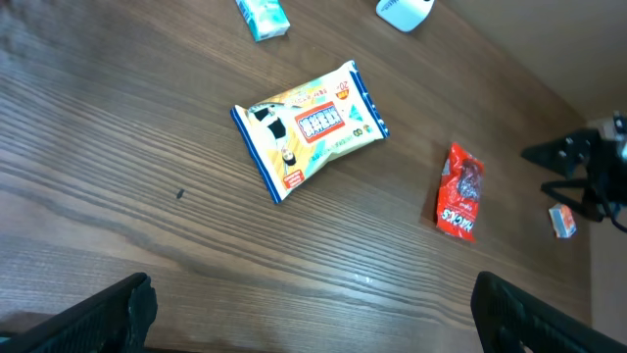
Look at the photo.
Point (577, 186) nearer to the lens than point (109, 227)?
no
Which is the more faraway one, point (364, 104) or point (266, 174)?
point (364, 104)
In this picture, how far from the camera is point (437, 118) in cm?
roughly 61.9 cm
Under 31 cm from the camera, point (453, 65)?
no
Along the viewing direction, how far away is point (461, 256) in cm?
roughly 59.2 cm
